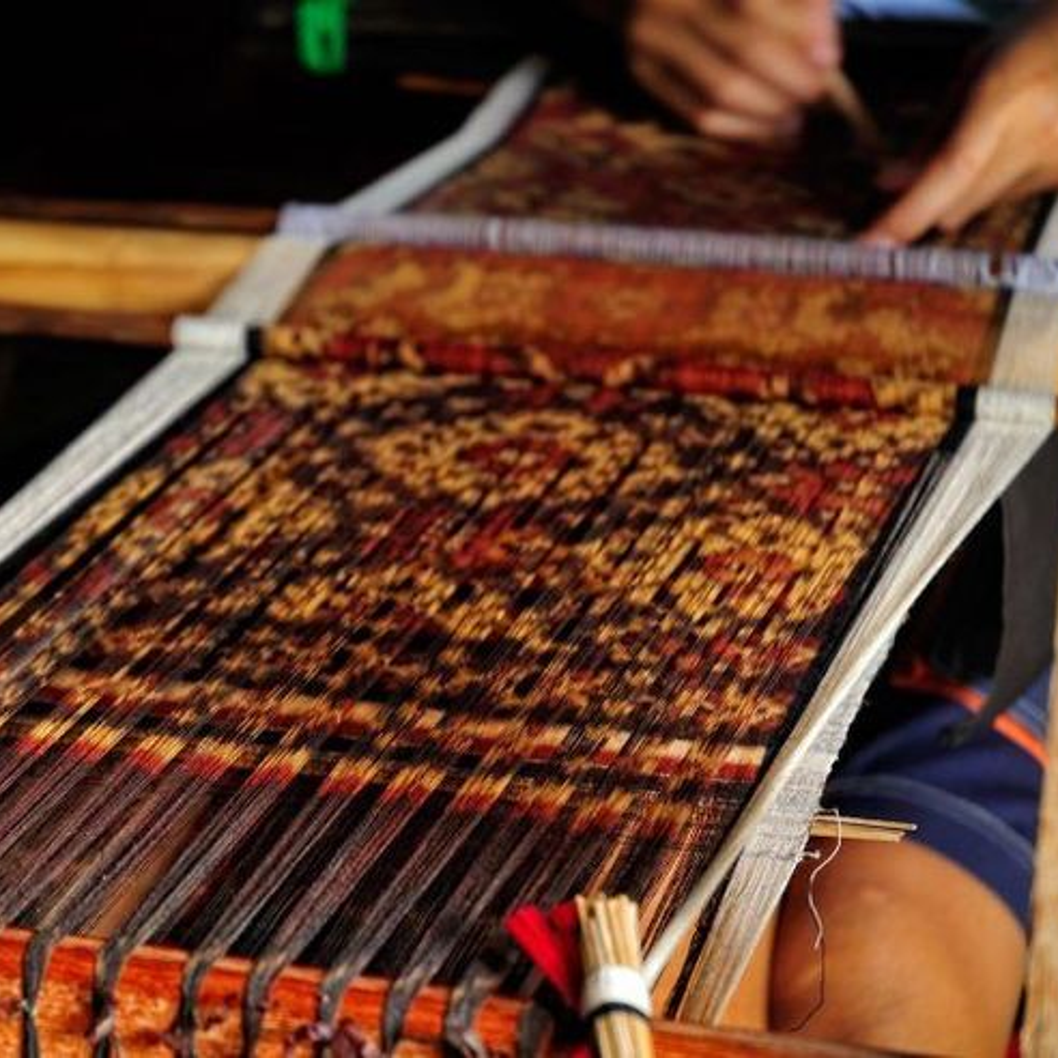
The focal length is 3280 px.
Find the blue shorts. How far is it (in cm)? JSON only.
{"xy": [951, 779], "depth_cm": 167.3}
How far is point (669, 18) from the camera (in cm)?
201.0
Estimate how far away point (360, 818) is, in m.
1.324
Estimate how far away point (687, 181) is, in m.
1.915
